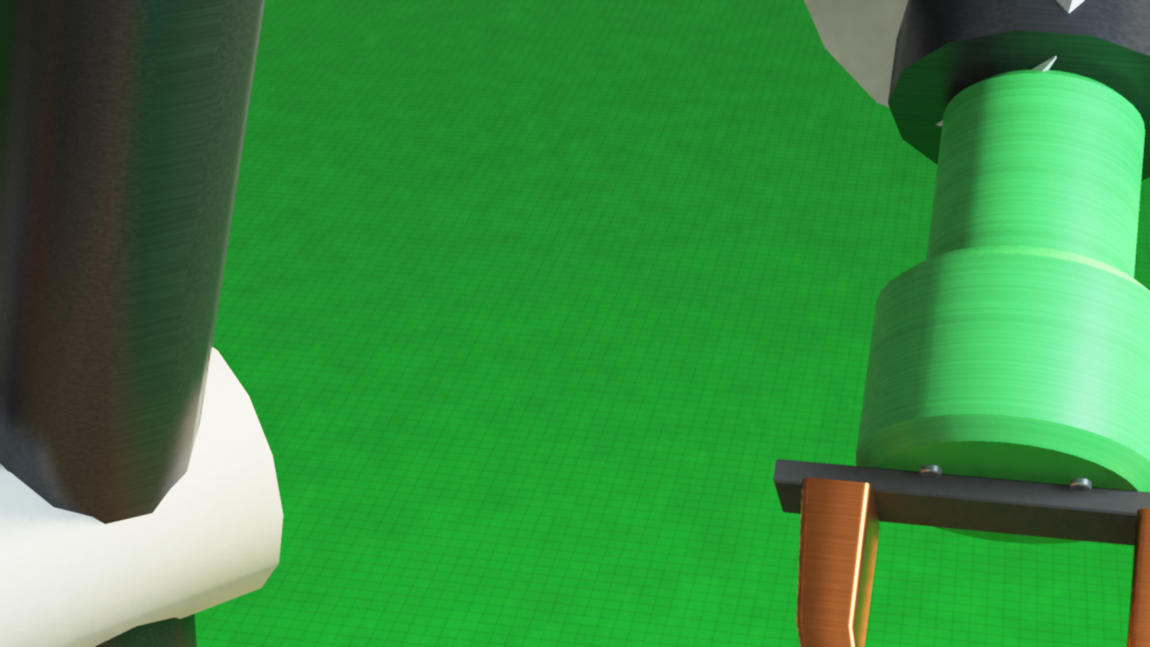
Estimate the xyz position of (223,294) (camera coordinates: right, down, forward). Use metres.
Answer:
(-0.456, -0.038, 2.839)

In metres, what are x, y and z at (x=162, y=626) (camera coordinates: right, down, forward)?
(-0.149, 0.109, 0.788)

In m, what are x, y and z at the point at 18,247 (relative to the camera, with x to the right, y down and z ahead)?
(-0.170, -0.023, 0.670)

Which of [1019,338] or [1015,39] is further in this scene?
[1015,39]

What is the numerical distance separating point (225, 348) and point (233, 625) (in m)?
0.615

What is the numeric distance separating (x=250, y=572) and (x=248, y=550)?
0.012m

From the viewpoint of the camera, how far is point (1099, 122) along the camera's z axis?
1.743 ft

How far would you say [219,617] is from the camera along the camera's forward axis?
7.096ft

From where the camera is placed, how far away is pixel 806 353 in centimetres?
270.2

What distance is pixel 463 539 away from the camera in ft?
7.545

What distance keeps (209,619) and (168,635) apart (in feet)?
4.579

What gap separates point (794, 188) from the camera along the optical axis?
3.185 metres

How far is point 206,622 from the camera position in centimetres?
215.5

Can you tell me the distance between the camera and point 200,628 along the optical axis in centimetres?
214.6

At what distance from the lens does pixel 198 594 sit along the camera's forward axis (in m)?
0.782

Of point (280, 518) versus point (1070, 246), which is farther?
point (280, 518)

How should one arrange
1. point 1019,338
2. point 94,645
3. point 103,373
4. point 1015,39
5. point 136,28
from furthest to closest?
point 94,645
point 103,373
point 136,28
point 1015,39
point 1019,338

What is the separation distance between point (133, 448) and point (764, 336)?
6.743 feet

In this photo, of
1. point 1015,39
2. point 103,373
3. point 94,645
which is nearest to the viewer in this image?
point 1015,39

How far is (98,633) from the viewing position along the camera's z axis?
2.498ft

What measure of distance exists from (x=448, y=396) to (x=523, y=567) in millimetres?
387

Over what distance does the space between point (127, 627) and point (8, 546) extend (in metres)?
0.067
